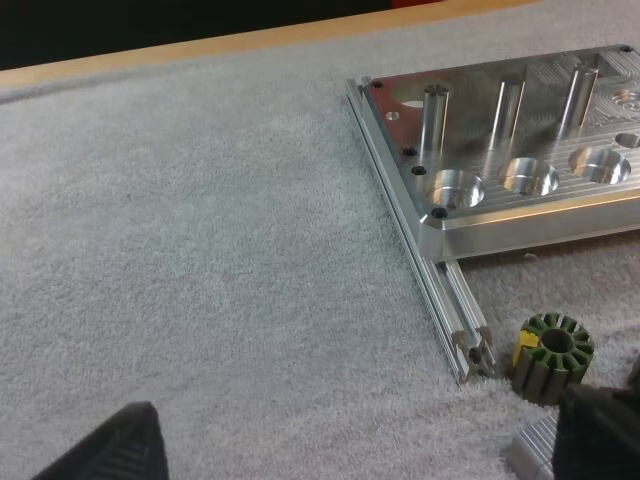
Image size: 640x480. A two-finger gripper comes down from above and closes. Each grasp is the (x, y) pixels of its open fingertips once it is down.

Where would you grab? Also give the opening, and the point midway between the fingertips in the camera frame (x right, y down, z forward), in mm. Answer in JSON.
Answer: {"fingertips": [[547, 99], [602, 115]], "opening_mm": 40, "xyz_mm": [174, -103, 441]}

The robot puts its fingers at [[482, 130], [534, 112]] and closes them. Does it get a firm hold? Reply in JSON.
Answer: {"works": true}

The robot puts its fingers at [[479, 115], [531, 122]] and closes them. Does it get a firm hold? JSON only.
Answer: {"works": true}

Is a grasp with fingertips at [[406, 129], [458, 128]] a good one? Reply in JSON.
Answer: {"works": true}

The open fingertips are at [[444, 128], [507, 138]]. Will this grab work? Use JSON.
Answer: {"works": false, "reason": "finger_hits_object"}

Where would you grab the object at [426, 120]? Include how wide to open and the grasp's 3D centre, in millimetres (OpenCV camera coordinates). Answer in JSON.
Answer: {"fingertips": [[405, 128], [459, 129]], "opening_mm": 38, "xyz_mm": [70, -86, 429]}

